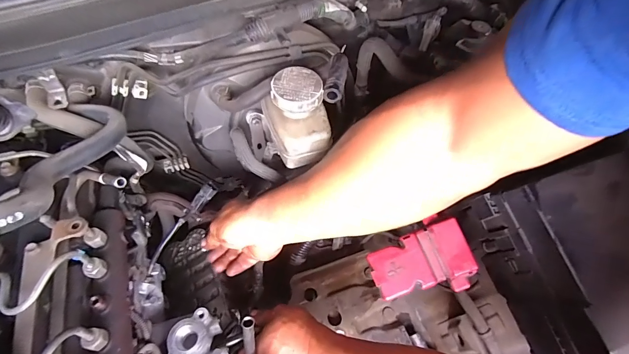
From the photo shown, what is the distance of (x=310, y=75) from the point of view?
0.361 meters

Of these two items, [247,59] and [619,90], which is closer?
[619,90]

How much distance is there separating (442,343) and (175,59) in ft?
1.722

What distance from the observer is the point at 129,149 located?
0.424 metres

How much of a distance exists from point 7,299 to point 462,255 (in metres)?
0.405

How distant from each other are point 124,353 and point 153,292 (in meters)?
0.147

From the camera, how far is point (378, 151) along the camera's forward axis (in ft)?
0.942

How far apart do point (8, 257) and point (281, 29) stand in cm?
36.3

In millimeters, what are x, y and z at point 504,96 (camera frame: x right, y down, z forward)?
(126, -53, 222)

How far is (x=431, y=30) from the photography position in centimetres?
46.8

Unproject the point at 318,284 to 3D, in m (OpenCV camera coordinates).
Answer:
(0.006, 0.166, 0.518)

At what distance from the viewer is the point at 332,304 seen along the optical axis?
50.4 centimetres

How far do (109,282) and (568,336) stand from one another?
0.449 m

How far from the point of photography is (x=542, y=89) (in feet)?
0.614

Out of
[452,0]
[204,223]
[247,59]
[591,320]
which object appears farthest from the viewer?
[204,223]

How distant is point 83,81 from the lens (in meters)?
0.469

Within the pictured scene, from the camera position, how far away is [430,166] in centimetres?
27.0

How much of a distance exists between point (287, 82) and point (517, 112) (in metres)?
0.218

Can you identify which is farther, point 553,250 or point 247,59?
point 247,59

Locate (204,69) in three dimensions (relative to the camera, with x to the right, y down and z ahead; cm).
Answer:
(-13.2, -12.9, 40.4)

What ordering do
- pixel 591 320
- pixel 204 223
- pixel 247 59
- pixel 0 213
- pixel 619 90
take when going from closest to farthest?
1. pixel 619 90
2. pixel 0 213
3. pixel 591 320
4. pixel 247 59
5. pixel 204 223

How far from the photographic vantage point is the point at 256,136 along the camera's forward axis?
1.615 ft

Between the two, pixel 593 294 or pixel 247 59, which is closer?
pixel 593 294
